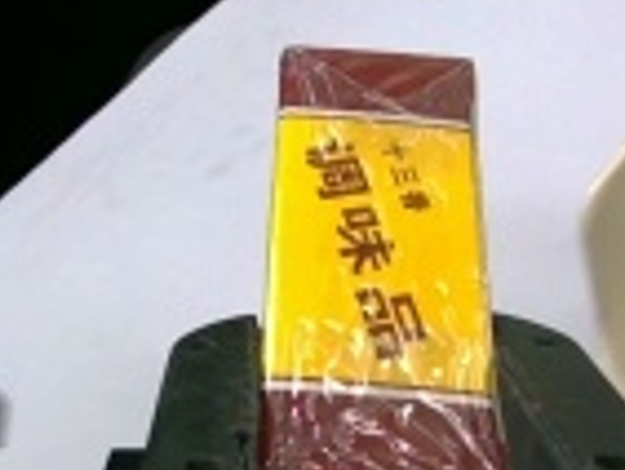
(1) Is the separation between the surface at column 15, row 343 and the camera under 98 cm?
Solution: yes
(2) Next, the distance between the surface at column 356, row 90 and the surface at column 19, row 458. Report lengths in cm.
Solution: 28.1 cm
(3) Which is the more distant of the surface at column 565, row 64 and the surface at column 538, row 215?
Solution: the surface at column 565, row 64
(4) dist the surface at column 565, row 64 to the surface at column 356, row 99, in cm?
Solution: 32.5 cm
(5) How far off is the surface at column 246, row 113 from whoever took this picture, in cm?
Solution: 49.1 cm
